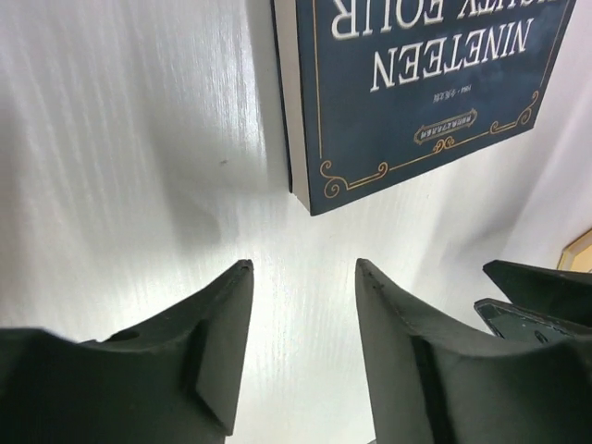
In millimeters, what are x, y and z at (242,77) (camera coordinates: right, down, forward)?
(-20, -50, 125)

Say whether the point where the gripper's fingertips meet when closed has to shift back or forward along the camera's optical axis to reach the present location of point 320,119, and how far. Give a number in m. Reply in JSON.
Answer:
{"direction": "back", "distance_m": 0.024}

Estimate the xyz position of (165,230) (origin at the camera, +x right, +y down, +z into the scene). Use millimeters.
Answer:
(-53, 3, 141)

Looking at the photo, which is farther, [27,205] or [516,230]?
[516,230]

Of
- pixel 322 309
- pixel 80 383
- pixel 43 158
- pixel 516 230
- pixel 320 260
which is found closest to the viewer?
pixel 80 383

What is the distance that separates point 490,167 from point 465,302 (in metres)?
0.14

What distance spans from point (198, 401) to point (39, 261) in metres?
0.09

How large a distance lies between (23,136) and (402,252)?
0.20 m

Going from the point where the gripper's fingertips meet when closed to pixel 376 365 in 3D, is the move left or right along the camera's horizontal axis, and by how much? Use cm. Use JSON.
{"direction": "right", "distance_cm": 2.1}

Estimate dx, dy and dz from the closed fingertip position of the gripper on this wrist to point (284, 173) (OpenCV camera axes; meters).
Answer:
(-0.008, -0.040, 0.005)

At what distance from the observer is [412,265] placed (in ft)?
0.80

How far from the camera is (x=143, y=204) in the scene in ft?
0.43

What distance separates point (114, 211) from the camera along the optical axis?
12.8cm

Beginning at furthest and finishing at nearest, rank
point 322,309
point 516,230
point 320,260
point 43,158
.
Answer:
point 516,230 → point 322,309 → point 320,260 → point 43,158

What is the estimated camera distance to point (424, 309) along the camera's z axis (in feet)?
0.30

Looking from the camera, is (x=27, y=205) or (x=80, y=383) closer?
(x=80, y=383)

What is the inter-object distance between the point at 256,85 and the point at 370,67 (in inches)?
1.59

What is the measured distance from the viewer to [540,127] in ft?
0.76

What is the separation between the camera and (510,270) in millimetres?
259

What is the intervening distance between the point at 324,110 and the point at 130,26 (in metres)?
0.06

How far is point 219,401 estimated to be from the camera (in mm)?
92

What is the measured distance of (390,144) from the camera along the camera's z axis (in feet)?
0.49

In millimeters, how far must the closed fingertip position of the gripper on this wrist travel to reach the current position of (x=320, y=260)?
47

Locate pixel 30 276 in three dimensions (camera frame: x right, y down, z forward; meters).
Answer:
(-0.095, 0.019, 0.125)

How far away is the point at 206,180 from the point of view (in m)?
0.14

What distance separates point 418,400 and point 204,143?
0.348ft

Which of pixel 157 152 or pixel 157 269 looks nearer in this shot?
pixel 157 152
